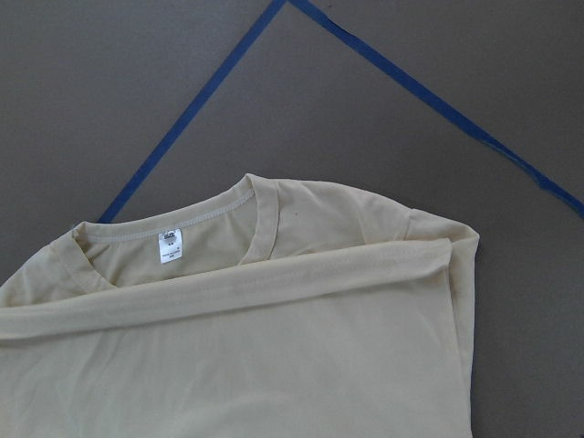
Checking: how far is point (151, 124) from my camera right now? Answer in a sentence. Point (151, 124) appears at a camera distance of 0.360 m.
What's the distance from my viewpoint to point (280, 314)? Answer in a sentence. Relative to the camera, point (280, 314) sits at a depth of 0.334 m.
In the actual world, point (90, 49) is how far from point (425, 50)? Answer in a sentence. The distance of point (90, 49) from point (425, 50) is about 0.288 m.
